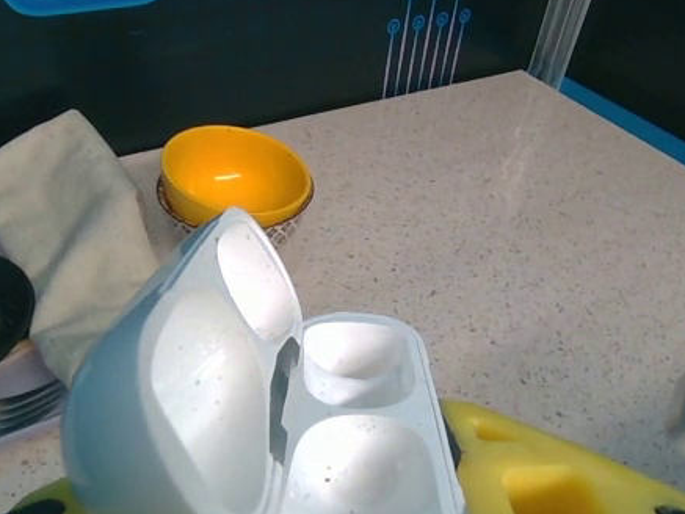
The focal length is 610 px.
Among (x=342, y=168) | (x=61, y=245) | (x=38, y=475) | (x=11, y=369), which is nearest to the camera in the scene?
(x=38, y=475)

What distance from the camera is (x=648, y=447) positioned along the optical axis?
39.9cm

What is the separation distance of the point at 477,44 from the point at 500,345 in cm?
46.9

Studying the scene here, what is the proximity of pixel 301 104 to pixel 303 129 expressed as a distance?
0.123ft

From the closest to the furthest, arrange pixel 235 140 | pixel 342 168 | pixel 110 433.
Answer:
pixel 110 433, pixel 235 140, pixel 342 168

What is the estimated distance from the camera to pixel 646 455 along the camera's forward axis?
1.296 feet

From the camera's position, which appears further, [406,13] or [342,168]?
[406,13]

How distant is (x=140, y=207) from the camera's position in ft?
1.475

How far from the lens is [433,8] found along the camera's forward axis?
694 millimetres

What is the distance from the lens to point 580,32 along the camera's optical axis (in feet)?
2.653

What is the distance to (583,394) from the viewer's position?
1.398 ft

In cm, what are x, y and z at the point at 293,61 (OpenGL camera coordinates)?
(-5.1, 20.7, -63.4)

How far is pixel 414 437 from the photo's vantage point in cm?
7.1

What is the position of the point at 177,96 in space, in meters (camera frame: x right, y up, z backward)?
(-0.160, 0.156, -0.583)

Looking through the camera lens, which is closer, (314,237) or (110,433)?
(110,433)

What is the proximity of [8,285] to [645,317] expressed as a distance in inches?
18.77

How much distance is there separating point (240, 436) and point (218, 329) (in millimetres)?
12

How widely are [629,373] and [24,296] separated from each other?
426 mm

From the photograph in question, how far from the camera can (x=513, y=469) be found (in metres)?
0.071

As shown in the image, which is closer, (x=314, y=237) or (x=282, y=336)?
(x=282, y=336)

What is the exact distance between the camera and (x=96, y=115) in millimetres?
550

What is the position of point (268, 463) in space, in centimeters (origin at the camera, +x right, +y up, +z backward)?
(-0.8, -2.2, -6.6)

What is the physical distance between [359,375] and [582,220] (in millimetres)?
537
